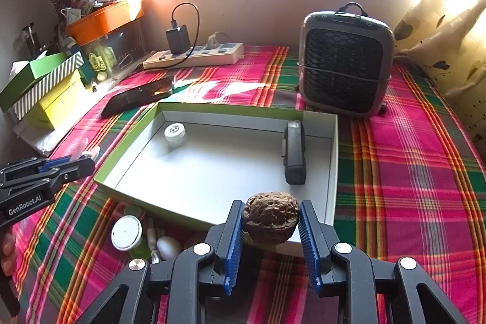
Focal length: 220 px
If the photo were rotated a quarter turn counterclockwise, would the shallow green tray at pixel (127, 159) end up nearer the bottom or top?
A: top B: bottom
B

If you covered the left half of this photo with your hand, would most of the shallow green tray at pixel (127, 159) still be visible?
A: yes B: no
B

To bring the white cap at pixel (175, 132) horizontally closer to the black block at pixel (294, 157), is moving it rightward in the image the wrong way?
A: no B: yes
A

